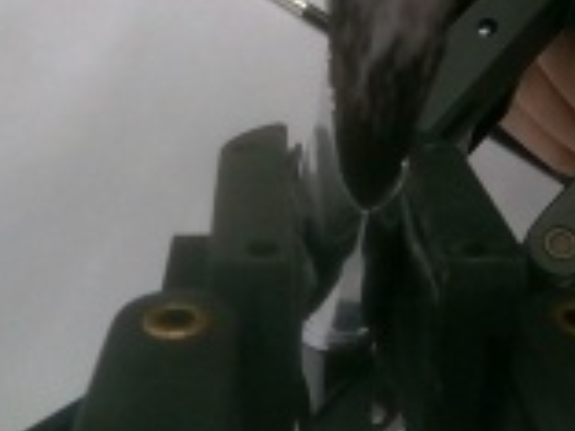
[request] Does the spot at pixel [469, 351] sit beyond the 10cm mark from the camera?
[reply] no
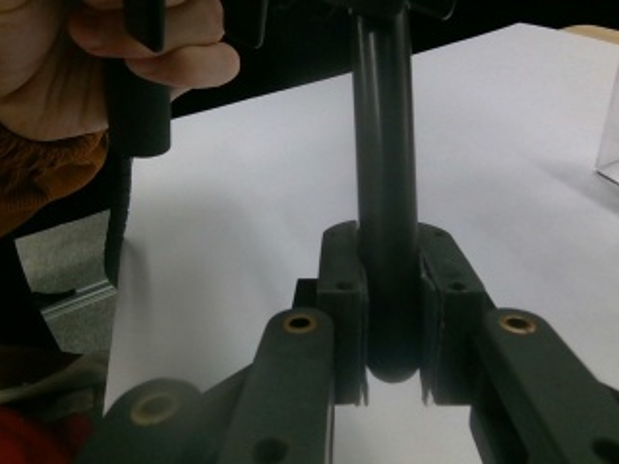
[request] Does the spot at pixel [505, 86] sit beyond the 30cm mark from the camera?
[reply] yes
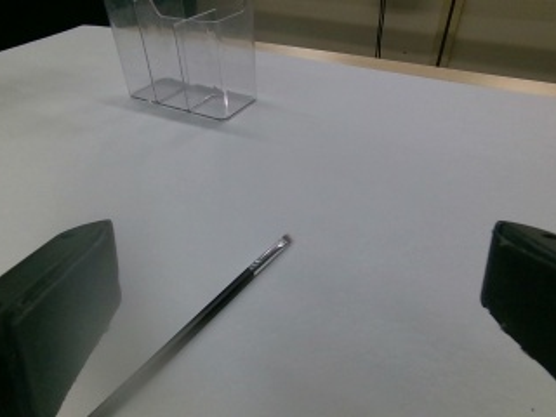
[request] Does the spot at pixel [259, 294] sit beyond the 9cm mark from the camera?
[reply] yes
